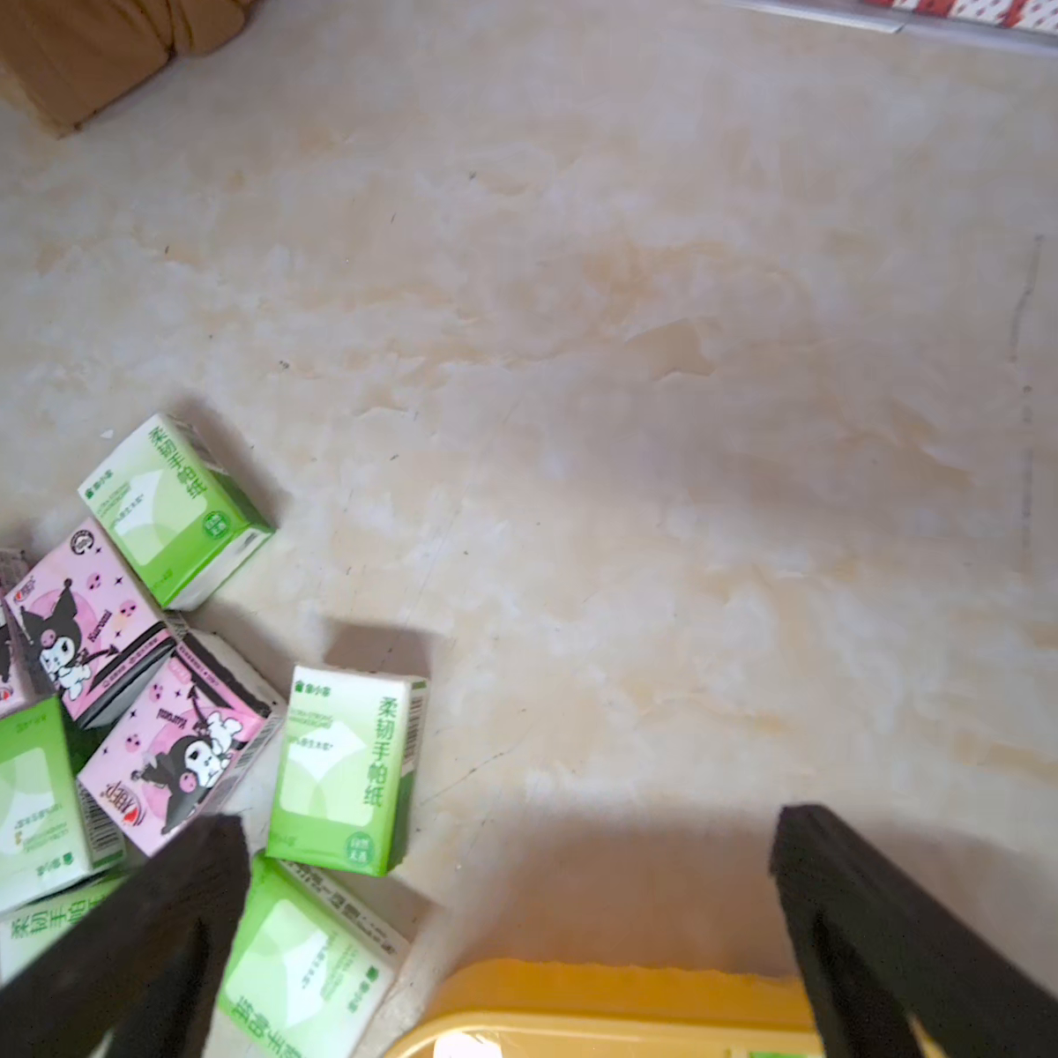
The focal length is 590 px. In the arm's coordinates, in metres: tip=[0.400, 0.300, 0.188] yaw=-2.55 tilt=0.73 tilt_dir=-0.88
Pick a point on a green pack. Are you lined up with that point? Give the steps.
Green pack: at (41, 839)
Going straight down, the gripper lands at: (538, 753)
Gap right in the picture ≈ -0.212 m
Gap up in the picture ≈ -0.034 m
Picture right, in the arm's axes = (cos(yaw), sin(yaw)) = (cos(-2.55), sin(-2.55)) = (-0.830, -0.558)
Picture up, in the arm's axes = (-sin(yaw), cos(yaw)) = (0.558, -0.830)
Move = gap right × picture right + gap up × picture up = -0.212 × (-0.830, -0.558) + (-0.034) × (0.558, -0.830) = (0.157, 0.147) m
Goal = tip + move = (0.400, 0.300) + (0.157, 0.147) = (0.557, 0.447) m
Length of the move = √(0.157² + 0.147²) = 0.215 m
Lined up (within 0.02 m)? 0.215 ≥ 0.02, so no
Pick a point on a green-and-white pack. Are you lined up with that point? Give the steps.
Green-and-white pack: at (171, 504)
Going straight down, the gripper lands at: (538, 753)
Gap right in the picture ≈ -0.171 m
Gap up in the picture ≈ 0.103 m
Picture right, in the arm's axes = (cos(yaw), sin(yaw)) = (cos(-2.55), sin(-2.55)) = (-0.830, -0.558)
Picture up, in the arm's axes = (-sin(yaw), cos(yaw)) = (0.558, -0.830)
Move = gap right × picture right + gap up × picture up = -0.171 × (-0.830, -0.558) + 0.103 × (0.558, -0.830) = (0.199, 0.010) m
Goal = tip + move = (0.400, 0.300) + (0.199, 0.010) = (0.599, 0.310) m
Length of the move = √(0.199² + 0.010²) = 0.199 m
Lined up (within 0.02 m)? 0.199 ≥ 0.02, so no
